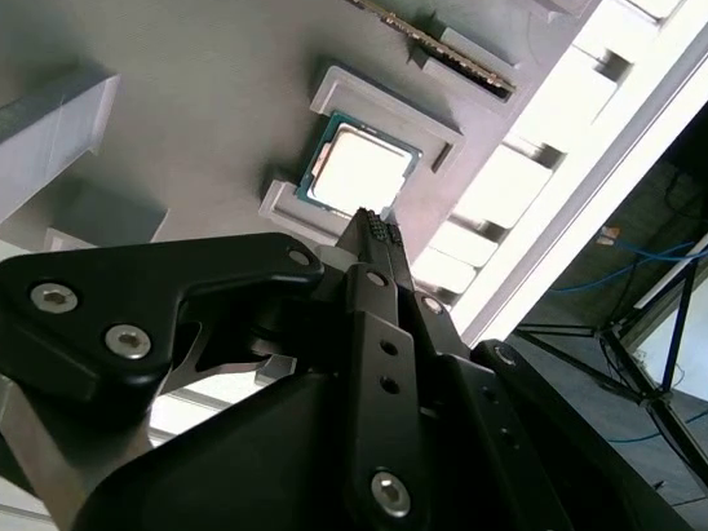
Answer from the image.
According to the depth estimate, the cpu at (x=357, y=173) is 7.7 inches from the camera.
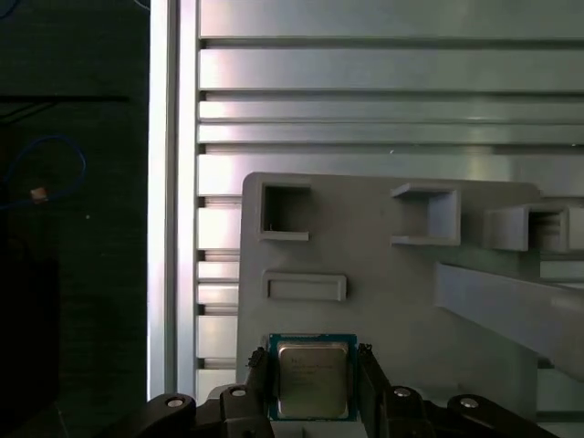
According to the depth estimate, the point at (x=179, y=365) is 10.5 inches from the camera.
